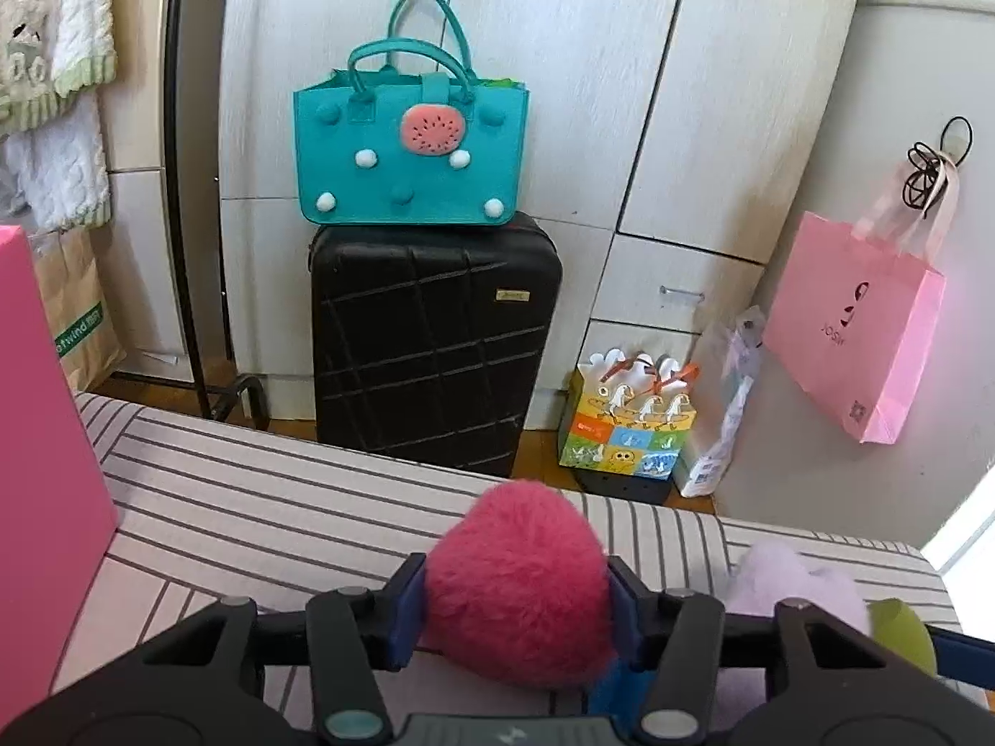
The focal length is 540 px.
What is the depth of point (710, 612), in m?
0.097
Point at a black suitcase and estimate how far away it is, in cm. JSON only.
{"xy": [431, 323], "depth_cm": 72.7}
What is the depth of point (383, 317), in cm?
70.9
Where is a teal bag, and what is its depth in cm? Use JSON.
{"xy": [391, 147], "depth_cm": 59.3}
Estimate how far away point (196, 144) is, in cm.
81.8
